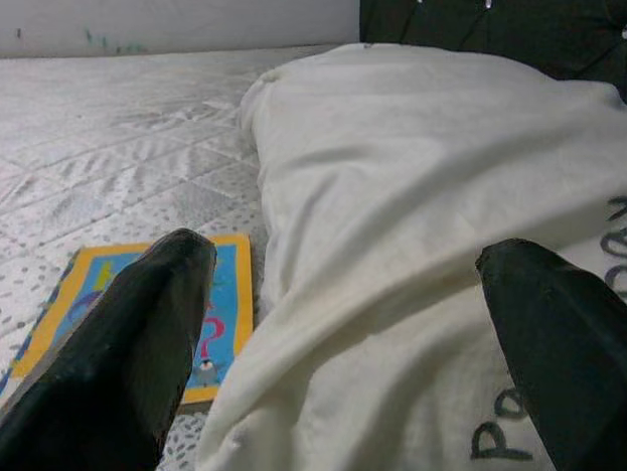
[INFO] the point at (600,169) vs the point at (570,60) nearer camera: The point at (600,169)
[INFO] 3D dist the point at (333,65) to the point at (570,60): 371 mm
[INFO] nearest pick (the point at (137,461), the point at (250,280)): The point at (137,461)
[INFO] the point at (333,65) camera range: 422 mm
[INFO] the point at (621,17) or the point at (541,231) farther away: The point at (621,17)
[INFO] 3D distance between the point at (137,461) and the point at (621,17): 654 mm
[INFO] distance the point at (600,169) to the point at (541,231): 59 mm
